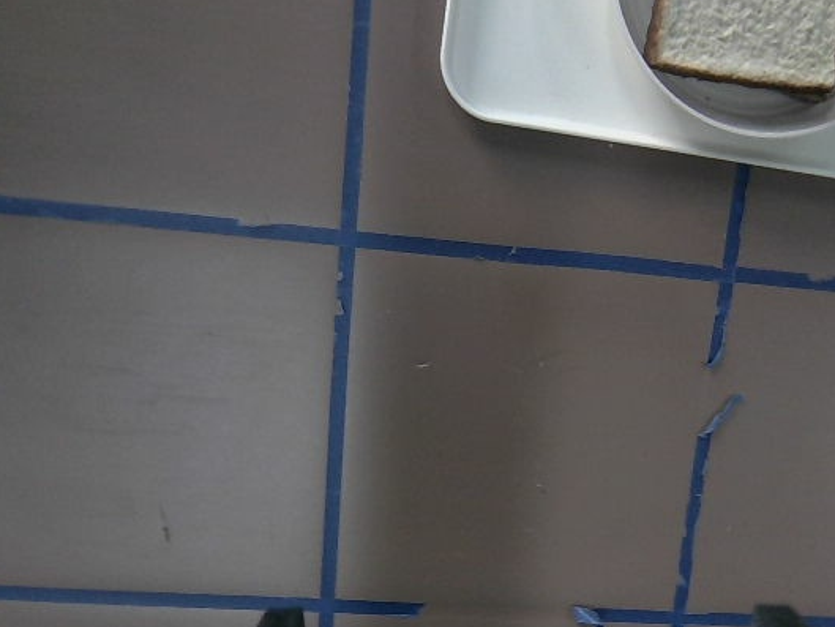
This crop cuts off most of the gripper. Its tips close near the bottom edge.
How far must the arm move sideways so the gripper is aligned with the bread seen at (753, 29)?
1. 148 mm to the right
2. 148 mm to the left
1. 148 mm to the right
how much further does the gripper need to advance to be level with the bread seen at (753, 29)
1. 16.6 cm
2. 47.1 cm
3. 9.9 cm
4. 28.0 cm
4. 28.0 cm
